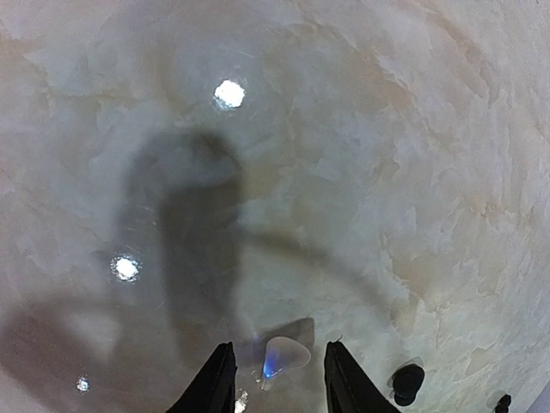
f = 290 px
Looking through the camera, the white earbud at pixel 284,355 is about 11 cm away.
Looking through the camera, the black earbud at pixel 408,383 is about 13 cm away.
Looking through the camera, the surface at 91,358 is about 9 cm away.
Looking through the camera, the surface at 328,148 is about 10 cm away.
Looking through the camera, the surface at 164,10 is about 8 cm away.
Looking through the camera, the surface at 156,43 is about 8 cm away.
